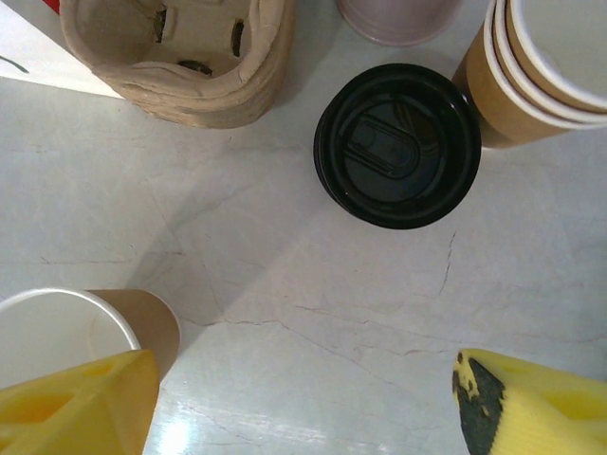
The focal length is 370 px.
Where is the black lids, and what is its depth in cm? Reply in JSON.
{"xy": [397, 144], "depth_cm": 22.5}
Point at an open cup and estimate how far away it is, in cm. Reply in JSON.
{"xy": [57, 332], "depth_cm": 22.2}
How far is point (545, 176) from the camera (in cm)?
25.6
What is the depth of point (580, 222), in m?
0.25
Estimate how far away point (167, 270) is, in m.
0.26
